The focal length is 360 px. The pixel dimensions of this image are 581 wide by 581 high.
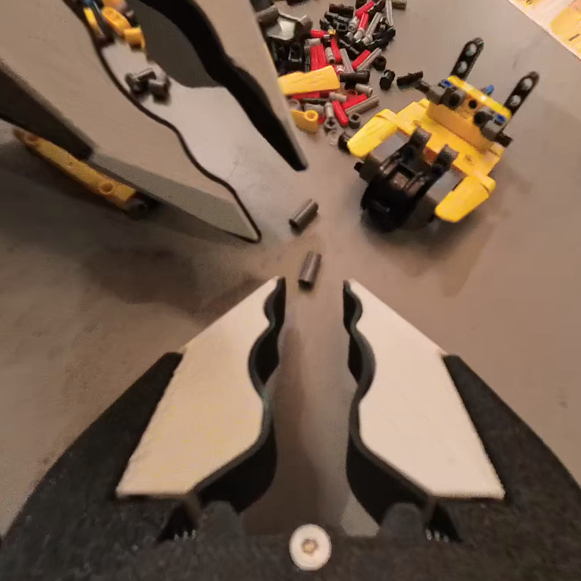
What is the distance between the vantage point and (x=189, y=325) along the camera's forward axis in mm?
167

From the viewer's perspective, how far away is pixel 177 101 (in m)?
0.218

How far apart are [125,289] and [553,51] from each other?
301mm

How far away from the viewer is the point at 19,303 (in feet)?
0.561

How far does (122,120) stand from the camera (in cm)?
11.8

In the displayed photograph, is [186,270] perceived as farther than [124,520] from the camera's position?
Yes

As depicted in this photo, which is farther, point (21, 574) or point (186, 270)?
point (186, 270)

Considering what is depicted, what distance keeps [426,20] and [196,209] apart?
222 mm

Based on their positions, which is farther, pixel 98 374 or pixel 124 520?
pixel 98 374

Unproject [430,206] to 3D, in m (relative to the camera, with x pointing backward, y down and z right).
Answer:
(-0.164, -0.038, 0.065)

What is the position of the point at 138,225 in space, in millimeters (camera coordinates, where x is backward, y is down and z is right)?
(-187, -31, -73)

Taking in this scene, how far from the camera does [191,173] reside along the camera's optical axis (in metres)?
0.132

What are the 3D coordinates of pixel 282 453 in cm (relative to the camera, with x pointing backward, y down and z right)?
(-14.5, 6.8, -0.3)

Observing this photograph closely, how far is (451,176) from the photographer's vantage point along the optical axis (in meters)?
0.173

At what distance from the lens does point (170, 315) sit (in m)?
0.169

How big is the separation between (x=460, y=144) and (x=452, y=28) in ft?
0.369

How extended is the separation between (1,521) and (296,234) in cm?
16.5

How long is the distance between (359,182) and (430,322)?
8.5 cm

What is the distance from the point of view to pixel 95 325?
0.547 feet

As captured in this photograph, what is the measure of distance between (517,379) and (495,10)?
254 mm

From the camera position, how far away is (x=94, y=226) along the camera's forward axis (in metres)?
0.187
